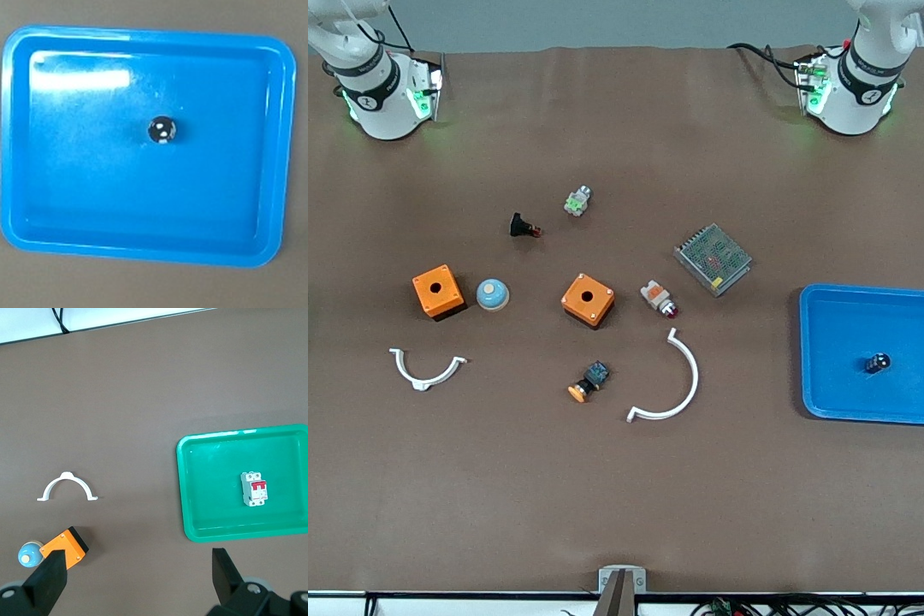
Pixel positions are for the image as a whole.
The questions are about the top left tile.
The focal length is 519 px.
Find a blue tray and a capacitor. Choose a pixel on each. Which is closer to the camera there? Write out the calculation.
Blue tray: at (31, 156), depth ≈ 63.2 cm
Capacitor: at (163, 127), depth ≈ 57.3 cm
Comparison: 57.3 < 63.2
Answer: capacitor
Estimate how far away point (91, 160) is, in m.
0.629
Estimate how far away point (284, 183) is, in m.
0.593
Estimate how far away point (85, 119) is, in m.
0.623
